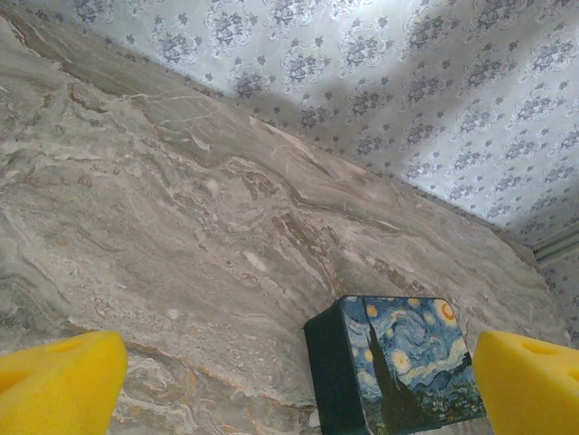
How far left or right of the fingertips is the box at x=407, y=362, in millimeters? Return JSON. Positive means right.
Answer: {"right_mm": 110}
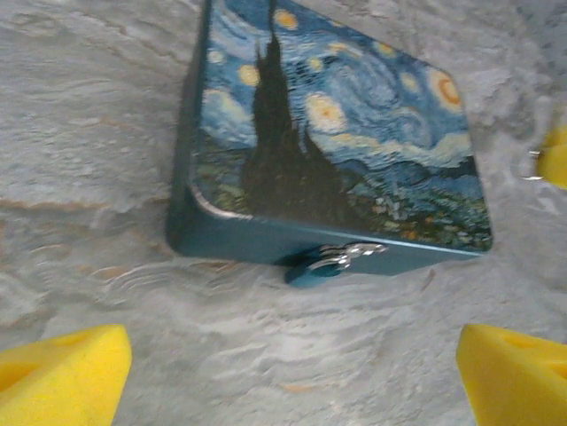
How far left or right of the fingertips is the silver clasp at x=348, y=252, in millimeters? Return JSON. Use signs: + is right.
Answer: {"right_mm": 28}
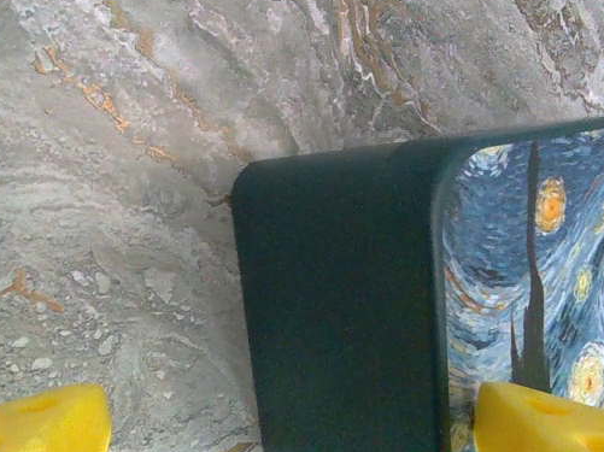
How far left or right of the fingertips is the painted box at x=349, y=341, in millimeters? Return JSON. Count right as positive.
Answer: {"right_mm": 13}
